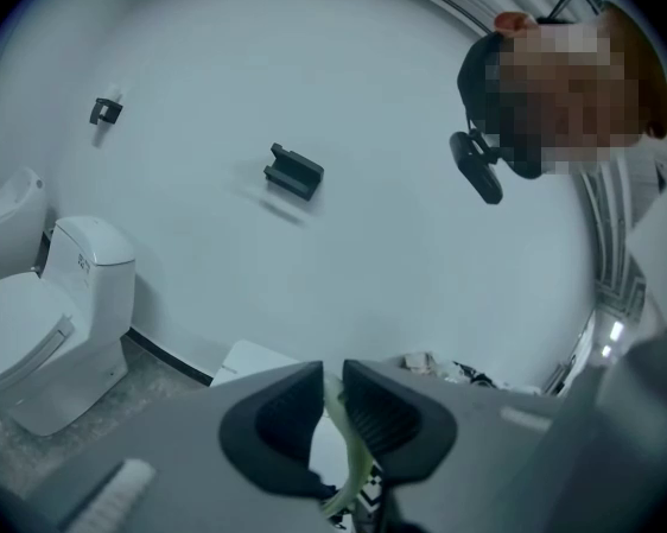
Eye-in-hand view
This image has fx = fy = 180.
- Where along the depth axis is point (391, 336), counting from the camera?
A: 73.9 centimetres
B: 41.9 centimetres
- A: 73.9 centimetres
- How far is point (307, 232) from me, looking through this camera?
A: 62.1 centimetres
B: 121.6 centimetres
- A: 62.1 centimetres
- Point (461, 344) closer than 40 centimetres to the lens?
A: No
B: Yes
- A: No
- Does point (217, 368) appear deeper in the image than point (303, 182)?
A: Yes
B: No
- A: Yes
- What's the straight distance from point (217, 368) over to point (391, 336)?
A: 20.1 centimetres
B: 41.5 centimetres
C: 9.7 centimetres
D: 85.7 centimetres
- D: 85.7 centimetres
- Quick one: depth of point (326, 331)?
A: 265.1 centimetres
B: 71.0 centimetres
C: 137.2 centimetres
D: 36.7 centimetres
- B: 71.0 centimetres
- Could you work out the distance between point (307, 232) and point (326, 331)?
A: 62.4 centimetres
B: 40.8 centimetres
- B: 40.8 centimetres
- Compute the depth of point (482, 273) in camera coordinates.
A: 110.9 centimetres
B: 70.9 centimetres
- B: 70.9 centimetres
